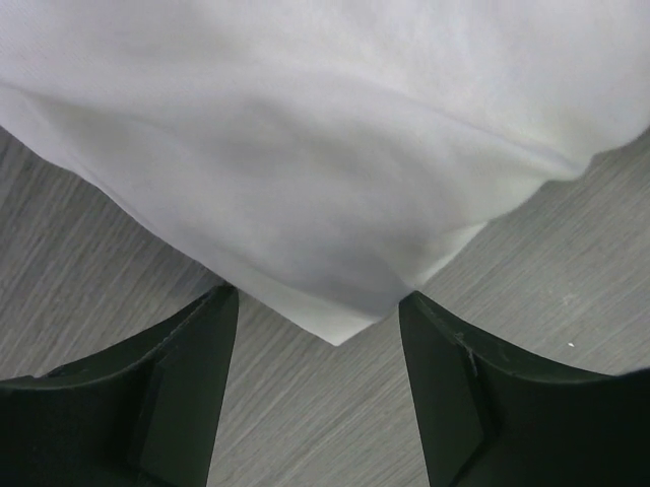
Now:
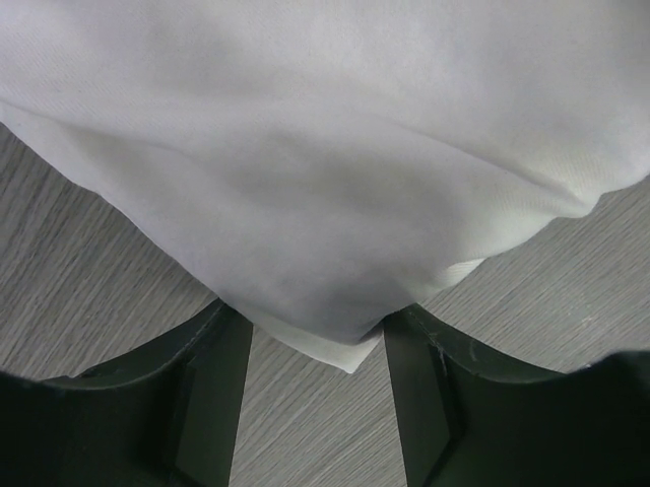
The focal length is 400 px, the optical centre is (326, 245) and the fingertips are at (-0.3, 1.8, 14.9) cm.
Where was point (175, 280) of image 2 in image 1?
[146, 261]
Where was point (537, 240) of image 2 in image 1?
[519, 215]
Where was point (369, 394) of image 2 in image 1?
[351, 376]
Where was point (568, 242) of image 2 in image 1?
[548, 218]
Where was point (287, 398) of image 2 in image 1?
[267, 382]
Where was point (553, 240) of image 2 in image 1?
[533, 216]
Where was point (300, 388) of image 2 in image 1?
[280, 371]
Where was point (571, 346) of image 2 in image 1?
[553, 324]
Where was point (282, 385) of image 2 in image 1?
[262, 368]
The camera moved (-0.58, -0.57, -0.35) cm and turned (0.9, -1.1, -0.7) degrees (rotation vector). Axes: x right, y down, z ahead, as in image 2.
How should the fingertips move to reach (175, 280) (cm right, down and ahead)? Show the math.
Match in image 1: (146, 261)
Lens distortion: small
Without the rotation = (146, 261) rotated by (-0.9, 1.1, 0.7) degrees = (155, 265)
Disparity in x = 155 - 175 = -20 px
Pixels from centre = 155 - 326 = -171 px
Depth = (focal length * move right - pixels from centre * move ahead) / disparity = (400 * (-0.58) - (-171) * (-0.35)) / (-20) = (-232 - 59.85) / (-20) = -291.85 / (-20) = 14.6 cm
Right of the camera = (x - centre x) * depth / focal length = (175 - 326) * 14.6 / 400 = -5.5 cm
Down from the camera = (y - centre y) * depth / focal length = (280 - 245) * 14.6 / 400 = 1.3 cm
Offset = (right, down, depth) - fingertips = (-5.5, 1.3, 14.6) - (-0.3, 1.8, 14.9) = (-5.2, -0.5, -0.3) cm
Is that point where the fingertips would close? no
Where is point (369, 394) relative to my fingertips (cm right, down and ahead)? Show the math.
Match in image 1: (351, 376)
Lens distortion: small
Without the rotation = (351, 376) rotated by (-0.9, 1.1, 0.7) degrees = (357, 384)
Disparity in x = 357 - 369 = -12 px
Pixels from centre = 357 - 326 = 31 px
Depth = (focal length * move right - pixels from centre * move ahead) / disparity = (400 * (-0.58) - 31 * (-0.35)) / (-12) = (-232 - (-10.85)) / (-12) = -221.15 / (-12) = 18.4 cm
Right of the camera = (x - centre x) * depth / focal length = (369 - 326) * 18.4 / 400 = 2.0 cm
Down from the camera = (y - centre y) * depth / focal length = (394 - 245) * 18.4 / 400 = 6.9 cm
Offset = (right, down, depth) - fingertips = (2.0, 6.9, 18.4) - (-0.3, 1.8, 14.9) = (2.3, 5.1, 3.5) cm
Is that point where the fingertips would close? no
